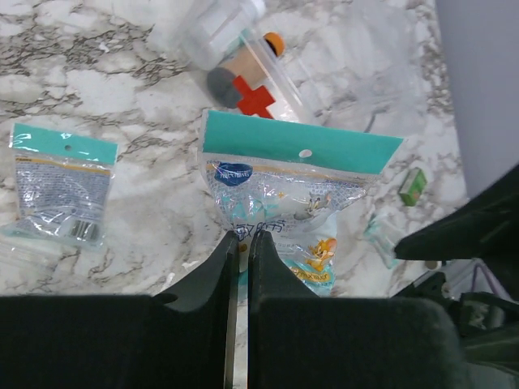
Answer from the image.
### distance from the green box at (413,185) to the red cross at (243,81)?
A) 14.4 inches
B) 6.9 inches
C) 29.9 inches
A

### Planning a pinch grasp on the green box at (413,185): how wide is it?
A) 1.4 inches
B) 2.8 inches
A

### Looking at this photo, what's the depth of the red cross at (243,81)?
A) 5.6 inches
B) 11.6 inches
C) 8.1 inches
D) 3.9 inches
B

